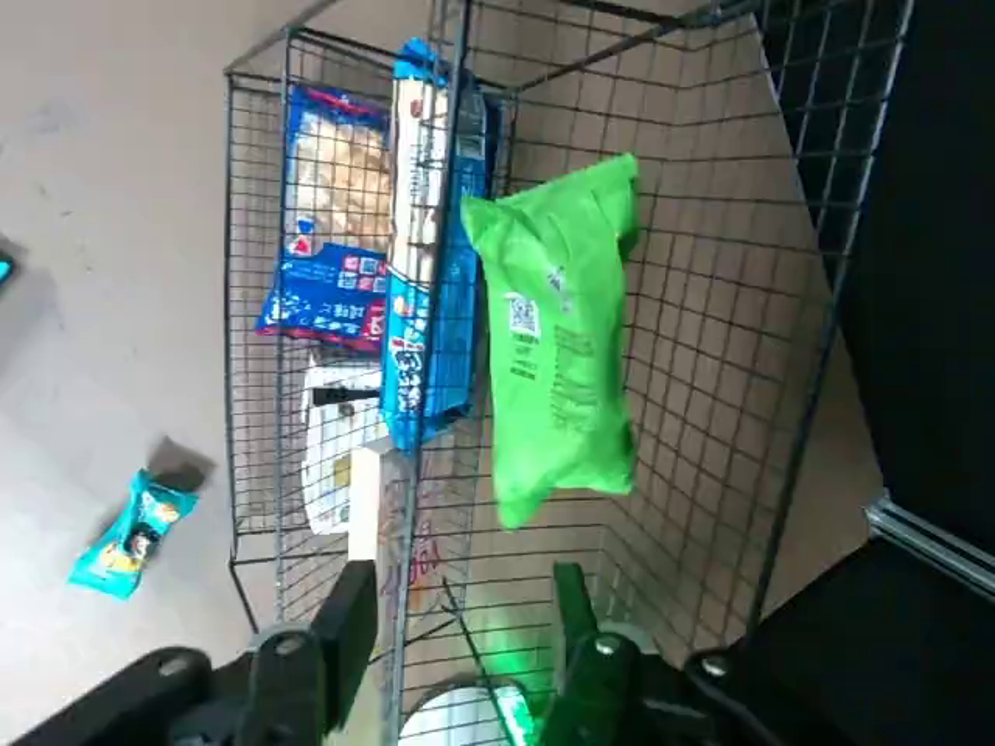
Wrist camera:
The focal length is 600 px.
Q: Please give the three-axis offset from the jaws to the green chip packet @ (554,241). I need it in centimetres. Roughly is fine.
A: The end effector reaches the green chip packet with its fingertips after moving 2 cm right, 9 cm up and 4 cm forward.
